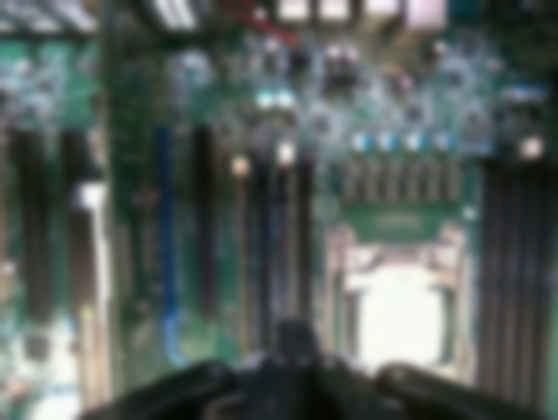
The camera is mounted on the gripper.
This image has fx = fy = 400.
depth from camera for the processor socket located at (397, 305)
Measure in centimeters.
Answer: 19.9 cm
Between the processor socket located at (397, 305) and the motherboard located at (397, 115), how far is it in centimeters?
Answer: 9.4 cm
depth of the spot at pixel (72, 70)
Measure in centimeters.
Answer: 18.4 cm
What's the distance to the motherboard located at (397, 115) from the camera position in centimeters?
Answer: 19.7 cm
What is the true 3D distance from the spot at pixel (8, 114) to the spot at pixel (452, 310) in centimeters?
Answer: 23.8 cm
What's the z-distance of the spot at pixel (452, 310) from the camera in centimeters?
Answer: 20.4 cm
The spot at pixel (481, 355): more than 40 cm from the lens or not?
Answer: No
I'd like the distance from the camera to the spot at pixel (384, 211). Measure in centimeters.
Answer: 20.0 cm
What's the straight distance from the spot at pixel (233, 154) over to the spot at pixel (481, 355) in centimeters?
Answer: 16.5 cm
